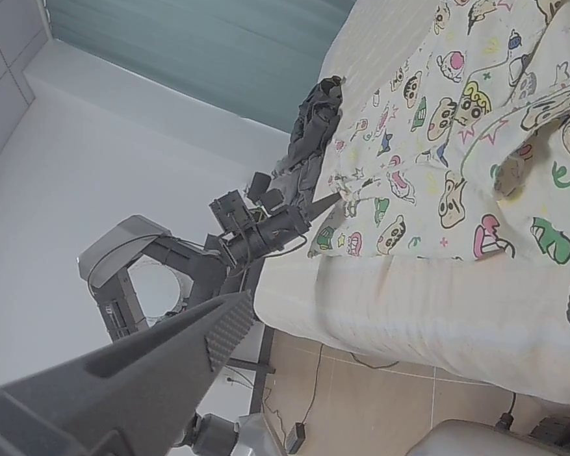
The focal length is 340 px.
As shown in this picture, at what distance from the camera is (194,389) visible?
0.09 metres

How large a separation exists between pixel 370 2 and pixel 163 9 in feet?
5.65

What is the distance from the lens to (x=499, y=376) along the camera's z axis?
0.22 m

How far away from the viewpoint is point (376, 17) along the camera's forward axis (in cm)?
84.3

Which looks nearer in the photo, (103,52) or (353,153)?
(353,153)

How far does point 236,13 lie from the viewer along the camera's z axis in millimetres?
1953

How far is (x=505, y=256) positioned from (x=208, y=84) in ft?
9.58

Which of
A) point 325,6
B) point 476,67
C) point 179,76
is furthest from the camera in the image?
point 179,76

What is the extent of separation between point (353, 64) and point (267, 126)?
7.165 feet

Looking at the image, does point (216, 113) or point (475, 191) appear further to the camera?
point (216, 113)

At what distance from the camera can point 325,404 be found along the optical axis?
161.7 cm

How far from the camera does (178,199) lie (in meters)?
2.95

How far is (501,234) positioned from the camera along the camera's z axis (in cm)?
18.6

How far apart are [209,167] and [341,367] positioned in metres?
2.05

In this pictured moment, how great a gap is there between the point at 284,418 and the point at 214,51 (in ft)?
8.29

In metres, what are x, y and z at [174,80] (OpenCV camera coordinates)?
(-1.022, -1.204, 2.819)

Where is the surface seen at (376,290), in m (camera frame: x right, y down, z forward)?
(0.105, 0.077, 0.404)

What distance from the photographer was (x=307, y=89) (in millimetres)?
2447

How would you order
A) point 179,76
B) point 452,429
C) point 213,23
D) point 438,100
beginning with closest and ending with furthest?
point 438,100
point 452,429
point 213,23
point 179,76

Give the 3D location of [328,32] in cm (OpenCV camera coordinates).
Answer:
(21.7, -120.4, 188.0)

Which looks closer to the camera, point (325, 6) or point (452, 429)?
point (452, 429)

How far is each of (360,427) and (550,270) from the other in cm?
131.6

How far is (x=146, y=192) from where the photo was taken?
2892 mm
